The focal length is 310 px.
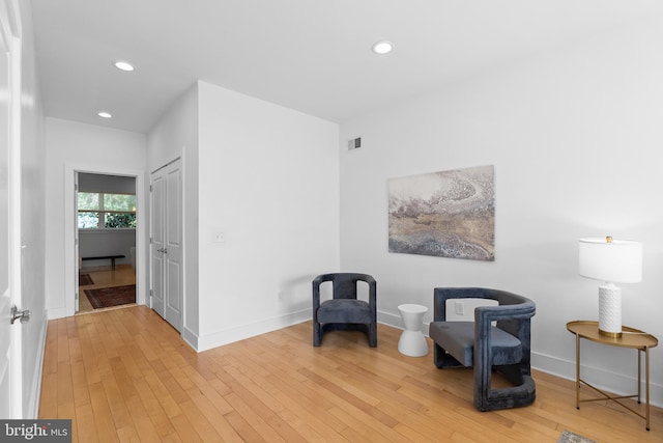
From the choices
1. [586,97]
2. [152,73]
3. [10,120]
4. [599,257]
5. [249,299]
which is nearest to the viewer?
[10,120]

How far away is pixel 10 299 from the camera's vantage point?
120 cm

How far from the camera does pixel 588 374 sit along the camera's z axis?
96.5 inches

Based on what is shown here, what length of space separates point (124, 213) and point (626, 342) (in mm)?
10476

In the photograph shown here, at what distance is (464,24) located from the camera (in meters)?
2.31

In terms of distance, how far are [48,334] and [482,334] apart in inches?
180

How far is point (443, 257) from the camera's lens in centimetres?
333

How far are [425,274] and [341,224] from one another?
57.7 inches

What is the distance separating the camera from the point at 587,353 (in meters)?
2.47

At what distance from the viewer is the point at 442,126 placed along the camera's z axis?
3346mm

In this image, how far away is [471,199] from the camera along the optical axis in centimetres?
311

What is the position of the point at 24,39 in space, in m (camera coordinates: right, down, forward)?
(-1.68, -0.99, 1.71)

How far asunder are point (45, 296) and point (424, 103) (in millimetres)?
5063

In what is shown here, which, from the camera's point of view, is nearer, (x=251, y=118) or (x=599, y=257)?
(x=599, y=257)

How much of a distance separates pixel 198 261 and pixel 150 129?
2.66 m

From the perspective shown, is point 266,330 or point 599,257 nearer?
point 599,257

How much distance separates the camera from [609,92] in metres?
2.36

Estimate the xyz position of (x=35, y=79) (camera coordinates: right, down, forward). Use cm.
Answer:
(-249, -119, 262)

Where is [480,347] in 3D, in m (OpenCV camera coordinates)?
(1.03, 0.87, 2.16)

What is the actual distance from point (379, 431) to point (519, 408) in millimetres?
1040

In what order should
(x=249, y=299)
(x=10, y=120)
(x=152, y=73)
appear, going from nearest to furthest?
1. (x=10, y=120)
2. (x=152, y=73)
3. (x=249, y=299)

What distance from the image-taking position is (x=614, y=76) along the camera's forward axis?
2.34m
